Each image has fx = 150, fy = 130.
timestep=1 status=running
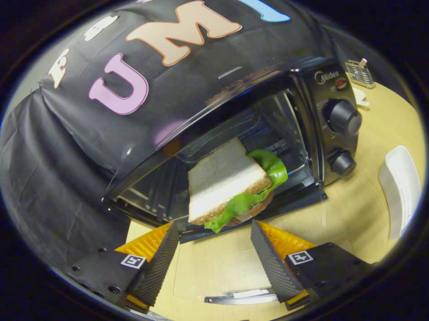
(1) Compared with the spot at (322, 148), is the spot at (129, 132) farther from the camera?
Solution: Yes
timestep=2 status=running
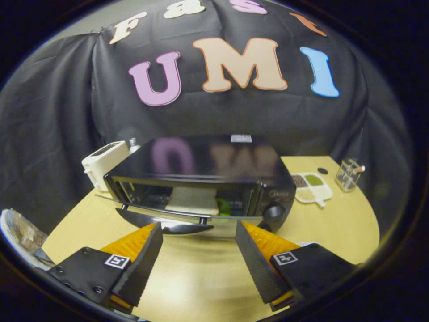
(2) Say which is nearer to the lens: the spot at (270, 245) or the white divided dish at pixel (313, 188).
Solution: The spot at (270, 245)
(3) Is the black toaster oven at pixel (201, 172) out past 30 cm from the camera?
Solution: No
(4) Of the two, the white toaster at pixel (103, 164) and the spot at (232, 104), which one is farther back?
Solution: The spot at (232, 104)
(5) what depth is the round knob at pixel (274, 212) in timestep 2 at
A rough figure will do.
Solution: 20 cm
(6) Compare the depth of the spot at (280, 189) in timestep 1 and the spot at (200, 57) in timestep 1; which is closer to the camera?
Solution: The spot at (280, 189) in timestep 1
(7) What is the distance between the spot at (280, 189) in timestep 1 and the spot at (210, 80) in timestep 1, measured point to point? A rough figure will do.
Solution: 52 cm
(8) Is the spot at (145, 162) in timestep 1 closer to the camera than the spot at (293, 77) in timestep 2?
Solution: Yes
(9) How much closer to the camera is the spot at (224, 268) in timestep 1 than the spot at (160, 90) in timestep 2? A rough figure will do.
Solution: 41 cm
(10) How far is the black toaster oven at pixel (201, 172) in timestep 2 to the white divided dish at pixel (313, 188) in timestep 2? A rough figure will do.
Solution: 39 cm
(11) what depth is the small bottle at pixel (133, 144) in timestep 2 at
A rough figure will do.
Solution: 50 cm
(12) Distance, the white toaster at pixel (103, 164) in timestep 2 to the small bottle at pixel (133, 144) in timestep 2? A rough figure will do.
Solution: 15 cm
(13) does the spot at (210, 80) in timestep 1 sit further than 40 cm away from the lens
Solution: Yes
